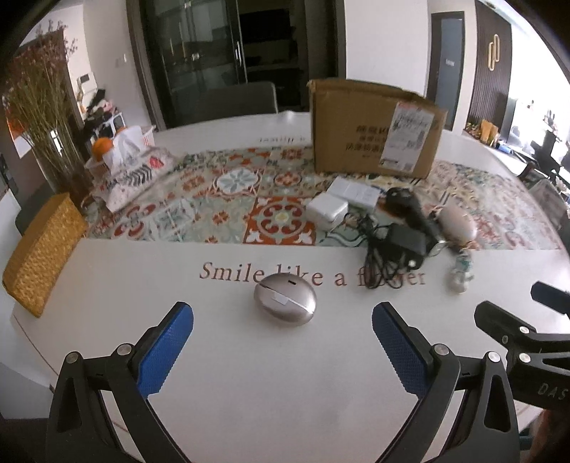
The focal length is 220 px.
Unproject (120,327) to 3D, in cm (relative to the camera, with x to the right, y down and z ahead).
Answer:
(-20.8, 10.9, 20.9)

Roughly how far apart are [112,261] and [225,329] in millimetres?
242

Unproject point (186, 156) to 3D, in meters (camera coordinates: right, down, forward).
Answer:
(-0.249, -0.221, 0.497)

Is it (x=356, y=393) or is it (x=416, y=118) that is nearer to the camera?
(x=356, y=393)

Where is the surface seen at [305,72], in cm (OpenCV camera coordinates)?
(17.6, -132.8, 133.0)

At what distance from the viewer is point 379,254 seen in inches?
9.29

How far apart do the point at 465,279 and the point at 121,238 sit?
531 millimetres

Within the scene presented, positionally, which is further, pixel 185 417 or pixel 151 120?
pixel 151 120

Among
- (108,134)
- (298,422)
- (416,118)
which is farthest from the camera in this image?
(108,134)

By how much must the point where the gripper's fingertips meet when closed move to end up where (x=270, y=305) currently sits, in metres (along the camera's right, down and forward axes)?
(-0.011, 0.023, 0.066)

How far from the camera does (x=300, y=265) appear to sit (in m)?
0.256

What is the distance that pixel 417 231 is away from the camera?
24.1cm

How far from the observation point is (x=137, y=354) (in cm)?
6.2

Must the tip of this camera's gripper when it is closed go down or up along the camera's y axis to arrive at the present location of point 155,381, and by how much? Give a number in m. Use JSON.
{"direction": "down", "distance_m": 0.021}

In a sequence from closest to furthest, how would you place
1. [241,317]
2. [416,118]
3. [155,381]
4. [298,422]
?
[155,381]
[298,422]
[241,317]
[416,118]

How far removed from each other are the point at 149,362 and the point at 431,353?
10.9cm

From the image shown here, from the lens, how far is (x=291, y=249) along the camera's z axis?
27.2cm

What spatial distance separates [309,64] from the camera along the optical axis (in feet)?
4.108

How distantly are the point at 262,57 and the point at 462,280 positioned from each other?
11.634 feet

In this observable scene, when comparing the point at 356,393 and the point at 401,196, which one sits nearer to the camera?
the point at 356,393

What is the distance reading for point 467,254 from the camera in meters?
0.239

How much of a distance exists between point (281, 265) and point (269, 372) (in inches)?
4.87

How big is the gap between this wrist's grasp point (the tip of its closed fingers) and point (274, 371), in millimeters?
99

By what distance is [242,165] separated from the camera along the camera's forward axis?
1.399 feet

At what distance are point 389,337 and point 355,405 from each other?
0.118 m

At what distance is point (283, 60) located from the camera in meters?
2.385

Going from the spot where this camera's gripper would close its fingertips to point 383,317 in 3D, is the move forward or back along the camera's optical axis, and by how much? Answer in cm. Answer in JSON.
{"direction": "back", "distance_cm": 3.1}
